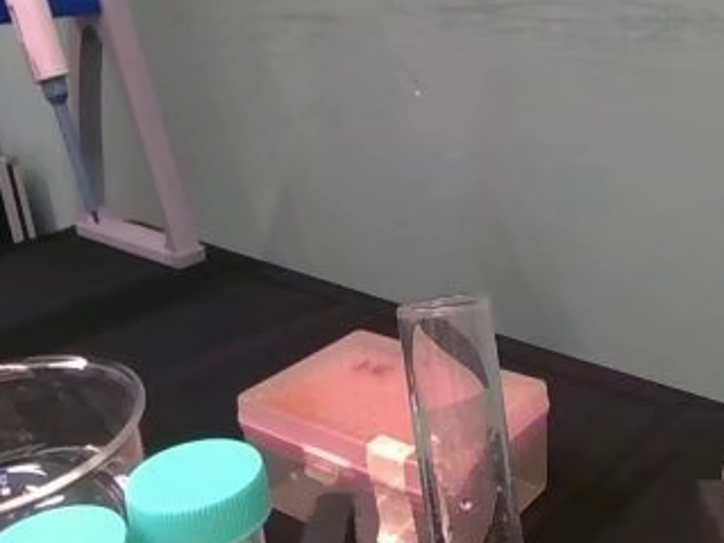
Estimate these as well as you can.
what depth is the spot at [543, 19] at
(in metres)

0.793 metres

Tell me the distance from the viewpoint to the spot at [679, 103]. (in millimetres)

720 millimetres

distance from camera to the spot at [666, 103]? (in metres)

0.730 metres

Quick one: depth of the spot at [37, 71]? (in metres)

0.664 metres

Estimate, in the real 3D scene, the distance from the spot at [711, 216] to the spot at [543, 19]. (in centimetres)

23.5 centimetres

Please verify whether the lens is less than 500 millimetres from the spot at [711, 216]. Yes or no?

no

